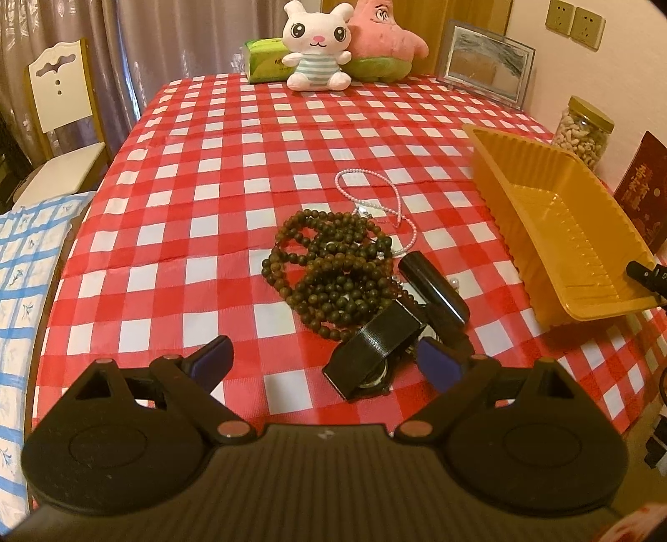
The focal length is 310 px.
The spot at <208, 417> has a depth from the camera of 6 cm.
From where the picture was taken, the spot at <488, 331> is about 22 cm away.
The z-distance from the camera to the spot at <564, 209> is 33 cm.
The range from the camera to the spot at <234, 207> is 29 cm.
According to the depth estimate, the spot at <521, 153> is 32 cm from the camera.
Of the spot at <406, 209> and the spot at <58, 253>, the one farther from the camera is the spot at <58, 253>.
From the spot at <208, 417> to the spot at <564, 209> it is 45 cm.
